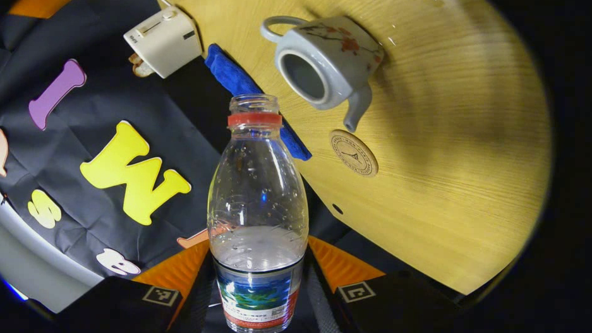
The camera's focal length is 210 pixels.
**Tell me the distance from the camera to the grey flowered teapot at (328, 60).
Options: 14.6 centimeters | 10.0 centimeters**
10.0 centimeters

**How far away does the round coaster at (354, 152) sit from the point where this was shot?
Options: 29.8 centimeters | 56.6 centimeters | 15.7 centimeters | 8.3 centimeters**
29.8 centimeters

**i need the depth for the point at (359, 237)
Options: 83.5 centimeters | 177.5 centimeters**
83.5 centimeters

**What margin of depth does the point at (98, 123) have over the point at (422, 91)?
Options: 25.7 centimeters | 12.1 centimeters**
25.7 centimeters

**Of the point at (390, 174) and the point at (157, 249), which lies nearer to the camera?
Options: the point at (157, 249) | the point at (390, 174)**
the point at (390, 174)

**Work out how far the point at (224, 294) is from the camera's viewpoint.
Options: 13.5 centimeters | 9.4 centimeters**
9.4 centimeters

